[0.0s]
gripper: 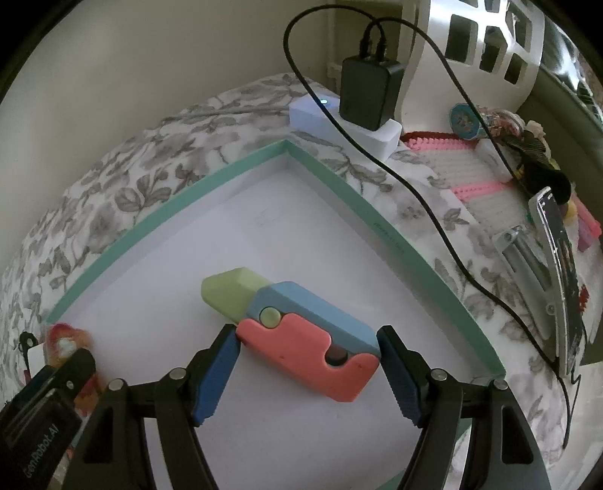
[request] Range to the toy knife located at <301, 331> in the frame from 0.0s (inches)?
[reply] 4.0
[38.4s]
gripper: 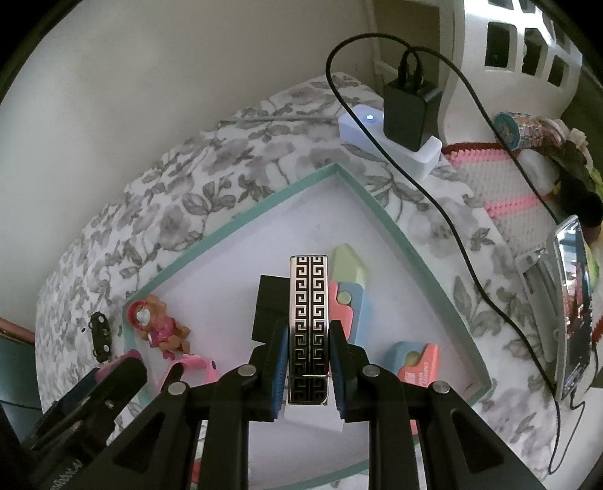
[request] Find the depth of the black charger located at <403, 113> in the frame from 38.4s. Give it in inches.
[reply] 6.1
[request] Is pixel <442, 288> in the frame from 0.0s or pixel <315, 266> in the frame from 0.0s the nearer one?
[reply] pixel <442, 288> in the frame from 0.0s
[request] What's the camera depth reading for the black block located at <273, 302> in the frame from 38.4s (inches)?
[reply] 6.6
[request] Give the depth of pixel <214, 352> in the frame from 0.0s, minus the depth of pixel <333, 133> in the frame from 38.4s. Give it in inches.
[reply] -6.7
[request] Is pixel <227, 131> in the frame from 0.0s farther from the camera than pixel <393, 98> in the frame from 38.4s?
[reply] yep
